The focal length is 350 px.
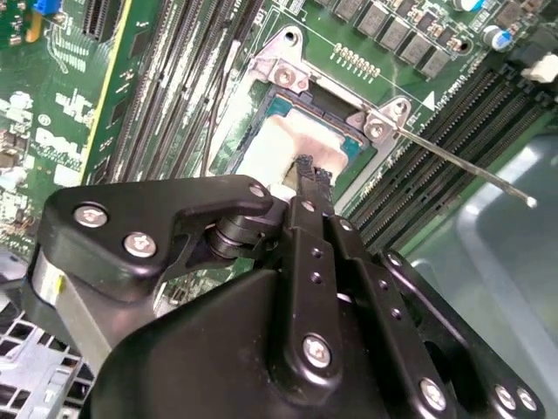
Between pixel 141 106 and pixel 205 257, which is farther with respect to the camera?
pixel 141 106

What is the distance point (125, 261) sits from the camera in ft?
0.214

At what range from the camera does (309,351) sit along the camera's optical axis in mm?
61

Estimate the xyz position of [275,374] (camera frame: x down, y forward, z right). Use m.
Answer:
(0.029, 0.060, 0.000)

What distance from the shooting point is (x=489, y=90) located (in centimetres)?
14.4

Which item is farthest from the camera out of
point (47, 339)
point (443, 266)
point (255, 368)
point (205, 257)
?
point (47, 339)

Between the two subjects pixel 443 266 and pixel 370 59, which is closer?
pixel 370 59

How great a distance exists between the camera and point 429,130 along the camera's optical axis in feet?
0.516

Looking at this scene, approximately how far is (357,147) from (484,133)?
56 millimetres

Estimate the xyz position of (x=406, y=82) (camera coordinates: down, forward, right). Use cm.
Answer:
(-5.3, 14.5, 5.5)

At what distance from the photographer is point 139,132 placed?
0.522 ft

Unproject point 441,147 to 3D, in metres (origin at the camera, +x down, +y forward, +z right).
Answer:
(-0.028, 0.160, 0.076)

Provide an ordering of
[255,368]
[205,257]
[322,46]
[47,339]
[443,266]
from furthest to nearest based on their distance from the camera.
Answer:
[47,339], [443,266], [322,46], [205,257], [255,368]

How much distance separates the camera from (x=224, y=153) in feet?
0.539

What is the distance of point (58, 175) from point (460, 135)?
0.651 ft

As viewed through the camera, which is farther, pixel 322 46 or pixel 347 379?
pixel 322 46

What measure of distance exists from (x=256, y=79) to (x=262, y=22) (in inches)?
0.87

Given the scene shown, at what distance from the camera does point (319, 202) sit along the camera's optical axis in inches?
5.15

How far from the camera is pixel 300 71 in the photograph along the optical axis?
0.459 feet

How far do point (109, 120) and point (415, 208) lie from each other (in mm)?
150

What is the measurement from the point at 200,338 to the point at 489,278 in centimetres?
14.1

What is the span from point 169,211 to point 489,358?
0.090 m

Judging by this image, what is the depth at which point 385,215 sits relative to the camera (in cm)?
18.4
